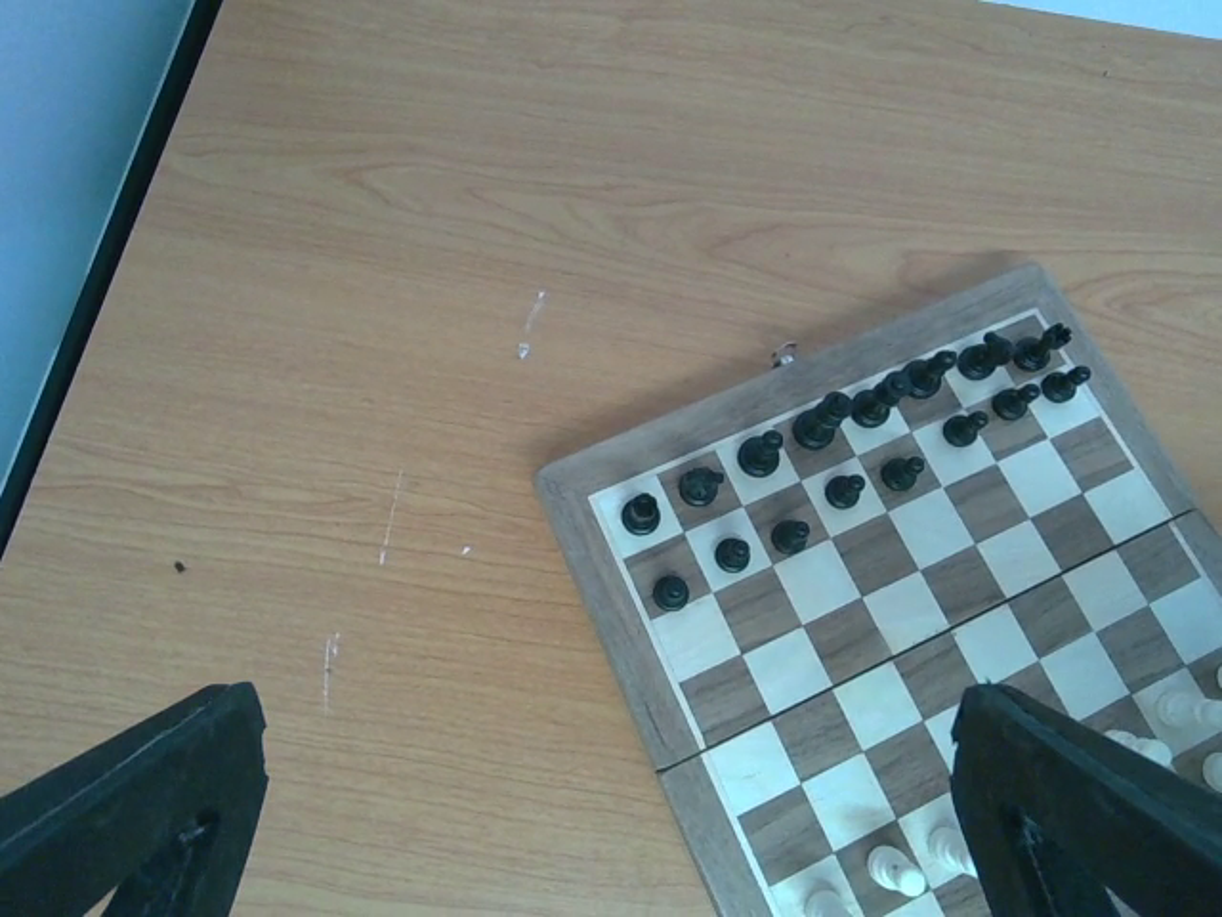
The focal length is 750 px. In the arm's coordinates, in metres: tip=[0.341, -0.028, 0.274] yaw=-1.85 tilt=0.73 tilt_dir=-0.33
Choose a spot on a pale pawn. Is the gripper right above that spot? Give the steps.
Pale pawn: pixel (888, 868)
Where the gripper would land: (580, 700)
Gap right in the picture ≈ 0.126 m
Gap up in the picture ≈ -0.065 m
Picture right, in the arm's axes = (cos(yaw), sin(yaw)) = (cos(-1.85), sin(-1.85)) = (-0.276, -0.961)
Picture up, in the arm's axes = (-sin(yaw), cos(yaw)) = (0.961, -0.276)
Move = gap right * picture right + gap up * picture up = 0.126 * (-0.276, -0.961) + (-0.065) * (0.961, -0.276) = (-0.097, -0.103) m
New position = tip + move = (0.341, -0.028) + (-0.097, -0.103) = (0.244, -0.131) m
Length of the move = sqrt((-0.097)^2 + (-0.103)^2) = 0.141 m
Lined up (within 0.02 m)? 0.141 >= 0.02, so no
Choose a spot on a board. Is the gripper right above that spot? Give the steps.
Board: pixel (1020, 514)
Where the gripper would land: (580, 700)
Gap right in the picture ≈ 0.206 m
Gap up in the picture ≈ 0.084 m
Picture right, in the arm's axes = (cos(yaw), sin(yaw)) = (cos(-1.85), sin(-1.85)) = (-0.276, -0.961)
Picture up, in the arm's axes = (-sin(yaw), cos(yaw)) = (0.961, -0.276)
Move = gap right * picture right + gap up * picture up = 0.206 * (-0.276, -0.961) + 0.084 * (0.961, -0.276) = (0.024, -0.221) m
New position = tip + move = (0.341, -0.028) + (0.024, -0.221) = (0.365, -0.249) m
Length of the move = sqrt(0.024^2 + (-0.221)^2) = 0.222 m
Lined up (within 0.02 m)? 0.222 >= 0.02, so no
